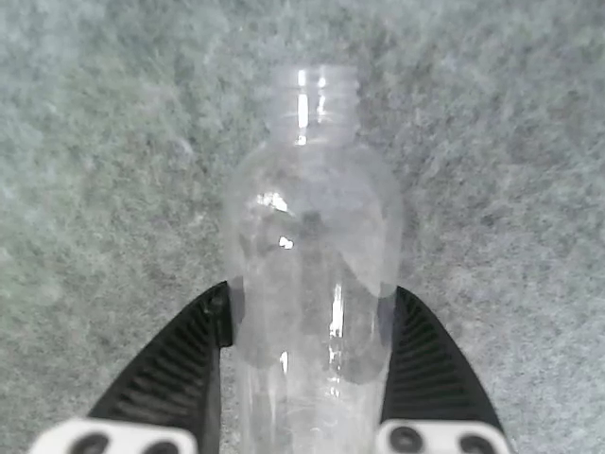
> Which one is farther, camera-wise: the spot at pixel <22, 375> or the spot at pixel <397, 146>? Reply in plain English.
Looking at the spot at pixel <22, 375> and the spot at pixel <397, 146>, the one further back is the spot at pixel <22, 375>.
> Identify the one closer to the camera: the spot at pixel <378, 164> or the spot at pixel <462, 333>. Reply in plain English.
Depth-wise, of the spot at pixel <378, 164> and the spot at pixel <462, 333>, the nearer is the spot at pixel <378, 164>.
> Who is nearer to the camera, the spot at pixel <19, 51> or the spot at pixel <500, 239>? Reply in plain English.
Of the spot at pixel <19, 51> and the spot at pixel <500, 239>, the camera is closer to the spot at pixel <19, 51>.
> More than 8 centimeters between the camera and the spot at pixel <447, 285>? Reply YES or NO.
YES
